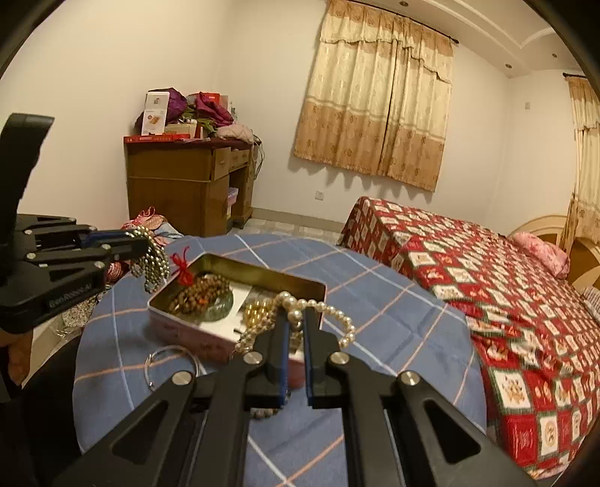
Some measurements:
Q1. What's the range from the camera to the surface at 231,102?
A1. 1.729 meters or so.

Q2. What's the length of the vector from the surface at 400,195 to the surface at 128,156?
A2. Just about 2.389 meters.

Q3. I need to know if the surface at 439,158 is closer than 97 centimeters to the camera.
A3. No.

